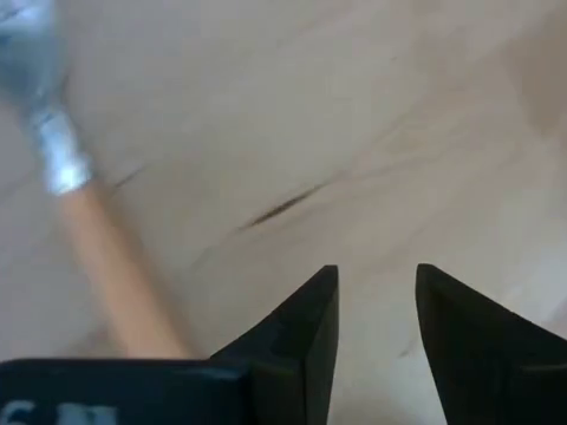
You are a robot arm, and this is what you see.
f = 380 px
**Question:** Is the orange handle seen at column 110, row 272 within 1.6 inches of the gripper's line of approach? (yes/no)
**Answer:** No.

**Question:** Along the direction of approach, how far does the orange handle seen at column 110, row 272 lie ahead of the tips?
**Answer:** That'd be 2.3 centimetres.

